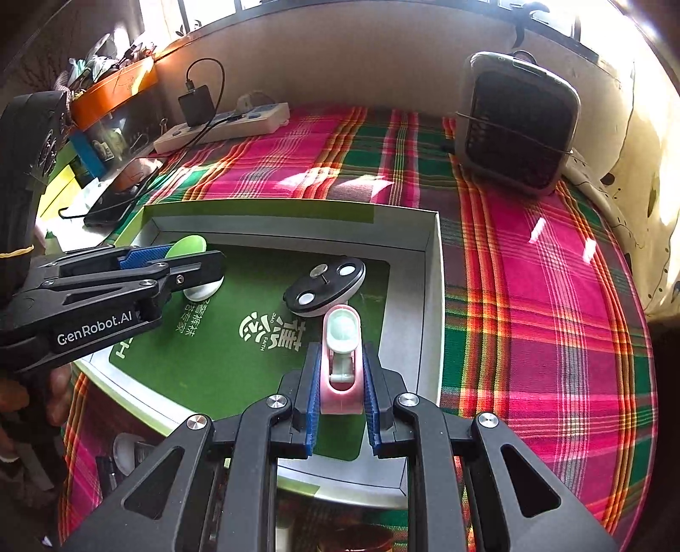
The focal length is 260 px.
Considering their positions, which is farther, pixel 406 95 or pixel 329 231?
pixel 406 95

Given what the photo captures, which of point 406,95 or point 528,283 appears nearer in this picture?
point 528,283

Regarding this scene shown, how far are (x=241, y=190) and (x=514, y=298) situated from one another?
0.246 m

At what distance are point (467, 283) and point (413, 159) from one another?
0.158 metres

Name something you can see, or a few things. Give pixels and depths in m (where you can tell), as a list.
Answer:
- box [432,297]
- pink clip [341,361]: 0.109 m
- black disc [325,287]: 0.133 m

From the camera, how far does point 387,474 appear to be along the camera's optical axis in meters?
0.098

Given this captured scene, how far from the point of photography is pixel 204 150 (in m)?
0.312

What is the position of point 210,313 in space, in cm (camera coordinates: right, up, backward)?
(-8.2, -1.8, -15.3)

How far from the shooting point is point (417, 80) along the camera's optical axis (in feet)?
0.963

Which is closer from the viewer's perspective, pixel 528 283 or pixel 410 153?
pixel 528 283

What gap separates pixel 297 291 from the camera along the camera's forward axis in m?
0.142

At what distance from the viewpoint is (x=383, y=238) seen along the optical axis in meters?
0.162

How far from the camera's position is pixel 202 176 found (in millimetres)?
259

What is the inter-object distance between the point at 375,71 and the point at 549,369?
1.415 ft

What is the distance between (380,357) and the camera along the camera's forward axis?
0.429 ft

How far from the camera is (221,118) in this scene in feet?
1.075

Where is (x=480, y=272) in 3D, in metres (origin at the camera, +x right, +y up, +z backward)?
(0.095, 0.008, -0.158)

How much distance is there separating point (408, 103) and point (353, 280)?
36.4cm
